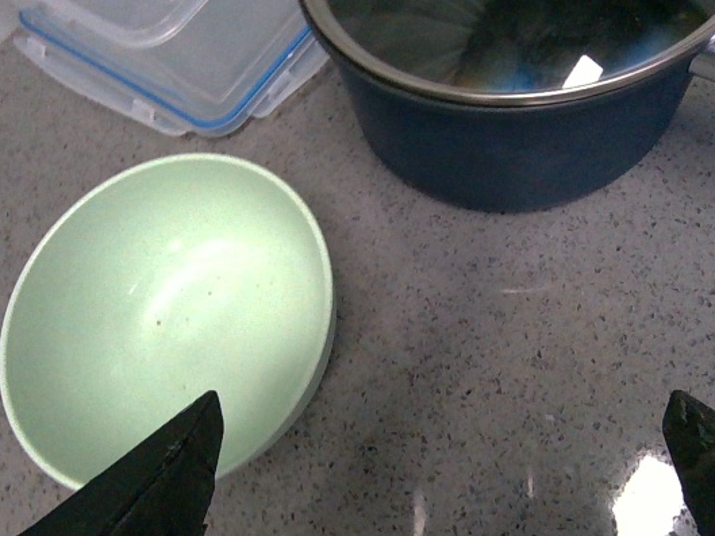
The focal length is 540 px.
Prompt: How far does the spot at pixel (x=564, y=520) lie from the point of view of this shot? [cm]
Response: About 19.4 cm.

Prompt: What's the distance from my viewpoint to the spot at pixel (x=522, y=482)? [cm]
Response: About 20.2 cm.

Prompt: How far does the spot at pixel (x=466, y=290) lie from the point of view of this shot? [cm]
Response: About 23.7 cm.

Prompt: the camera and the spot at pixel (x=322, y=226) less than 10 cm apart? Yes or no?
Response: No.

